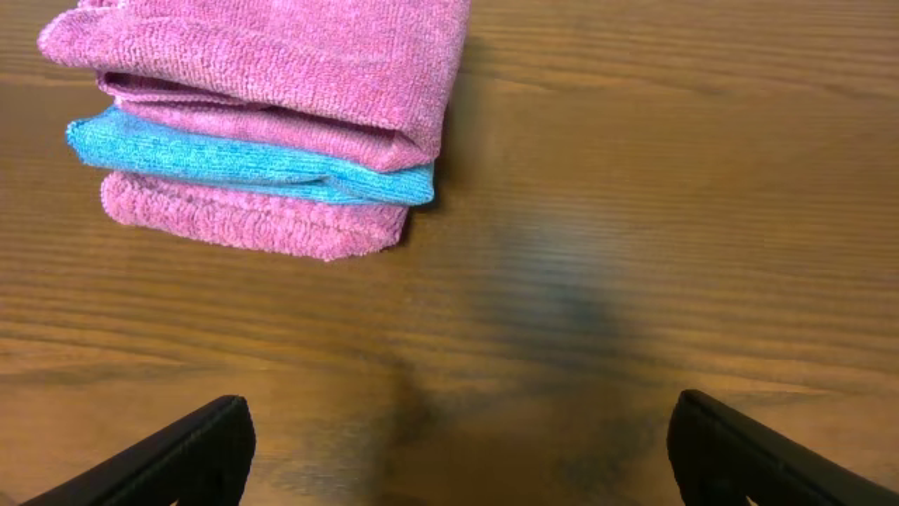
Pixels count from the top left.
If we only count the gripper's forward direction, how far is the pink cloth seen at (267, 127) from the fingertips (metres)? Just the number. 0.120
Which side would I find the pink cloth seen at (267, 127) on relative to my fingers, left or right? left
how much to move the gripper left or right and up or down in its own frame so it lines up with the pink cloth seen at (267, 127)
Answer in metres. left 0.076, then up 0.037
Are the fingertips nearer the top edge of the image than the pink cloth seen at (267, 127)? no
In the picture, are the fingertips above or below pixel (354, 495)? above
